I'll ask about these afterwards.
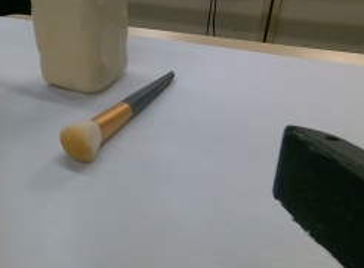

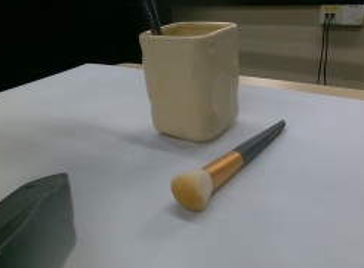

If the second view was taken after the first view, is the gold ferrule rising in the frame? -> No
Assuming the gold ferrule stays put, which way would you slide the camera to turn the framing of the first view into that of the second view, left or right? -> Left
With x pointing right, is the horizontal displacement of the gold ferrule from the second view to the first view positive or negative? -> Negative
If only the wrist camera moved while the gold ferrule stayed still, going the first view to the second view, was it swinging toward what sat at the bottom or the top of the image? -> The top
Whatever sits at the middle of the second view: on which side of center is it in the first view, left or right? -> Left
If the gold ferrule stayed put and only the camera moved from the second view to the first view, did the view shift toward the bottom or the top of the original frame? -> The bottom
